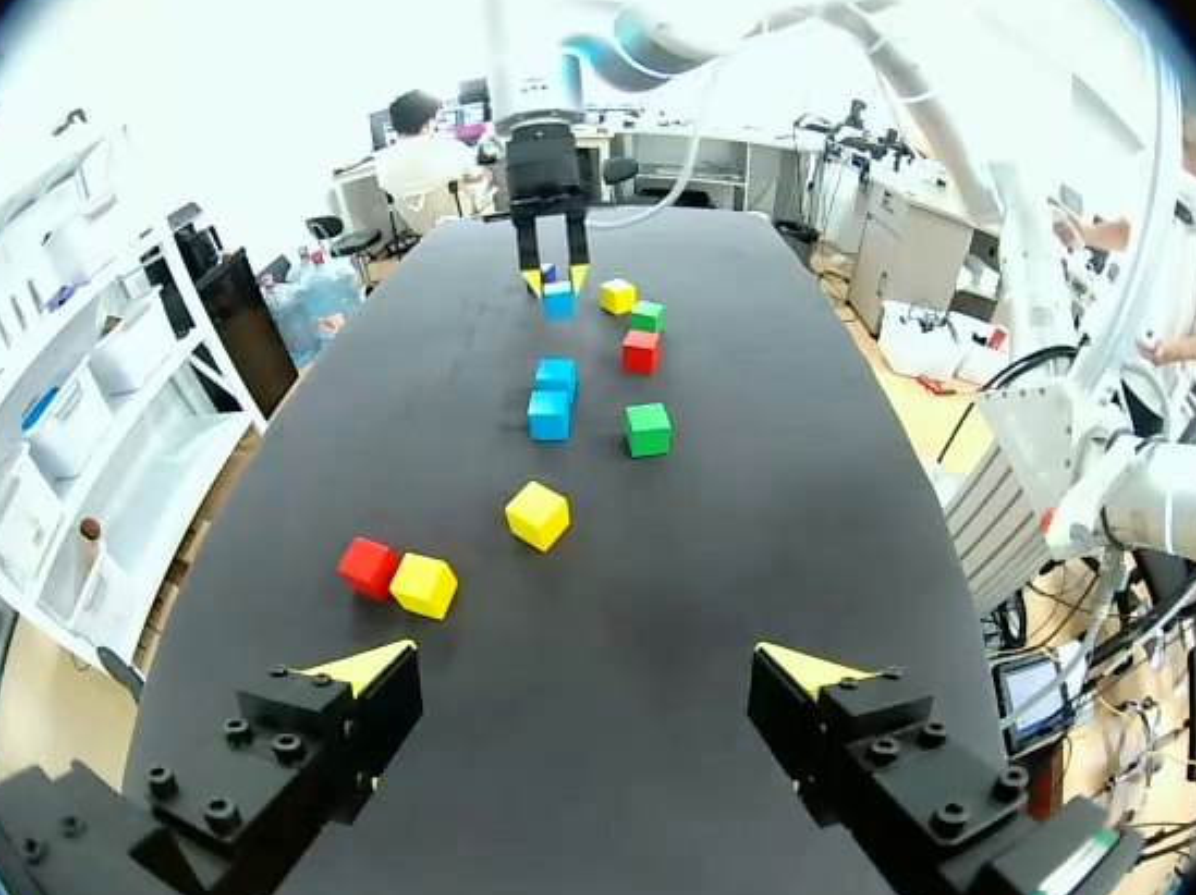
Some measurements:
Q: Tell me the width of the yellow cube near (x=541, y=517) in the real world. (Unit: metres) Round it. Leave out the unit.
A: 0.04
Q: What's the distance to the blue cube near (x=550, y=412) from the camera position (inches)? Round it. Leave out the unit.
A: 15
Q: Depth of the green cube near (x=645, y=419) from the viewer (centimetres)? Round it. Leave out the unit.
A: 36
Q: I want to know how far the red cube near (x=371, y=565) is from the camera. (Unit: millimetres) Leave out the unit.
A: 284
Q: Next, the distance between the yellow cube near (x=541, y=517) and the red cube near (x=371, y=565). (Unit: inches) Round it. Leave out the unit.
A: 5
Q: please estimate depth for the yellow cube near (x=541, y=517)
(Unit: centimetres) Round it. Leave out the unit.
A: 30
